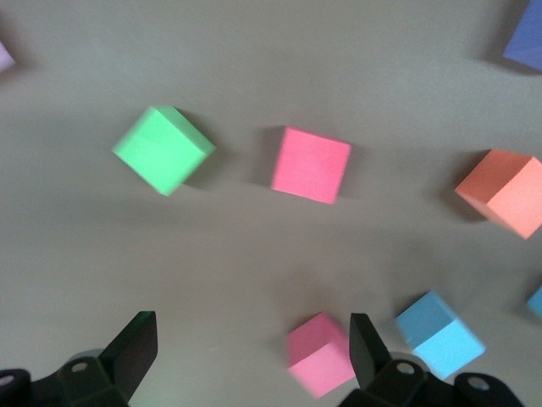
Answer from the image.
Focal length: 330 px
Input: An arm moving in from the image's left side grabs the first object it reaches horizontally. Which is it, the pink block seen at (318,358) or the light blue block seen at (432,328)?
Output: the pink block
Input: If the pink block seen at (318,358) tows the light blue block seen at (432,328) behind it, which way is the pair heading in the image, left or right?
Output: left
